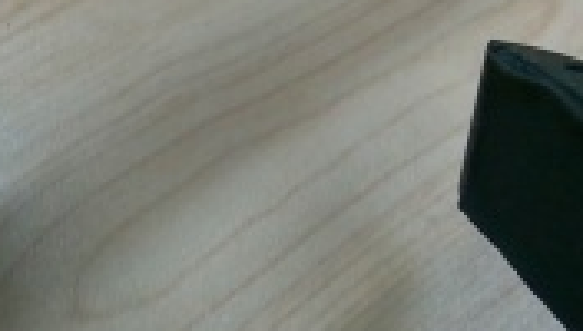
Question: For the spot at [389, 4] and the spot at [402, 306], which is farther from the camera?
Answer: The spot at [389, 4]

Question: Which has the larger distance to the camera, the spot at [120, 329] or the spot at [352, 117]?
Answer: The spot at [352, 117]

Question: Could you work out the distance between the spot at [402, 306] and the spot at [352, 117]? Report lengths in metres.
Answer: 0.032 metres

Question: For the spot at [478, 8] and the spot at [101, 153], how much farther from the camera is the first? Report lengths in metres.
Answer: 0.027 metres

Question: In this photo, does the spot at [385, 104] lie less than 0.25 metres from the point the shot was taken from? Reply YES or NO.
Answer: YES

